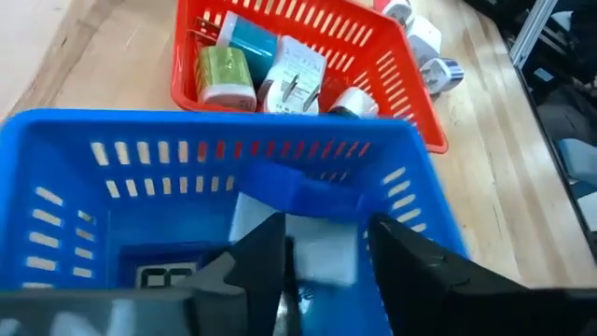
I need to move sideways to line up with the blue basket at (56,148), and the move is 8.9 cm to the left.
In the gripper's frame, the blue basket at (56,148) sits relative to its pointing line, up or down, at 2.9 cm up.
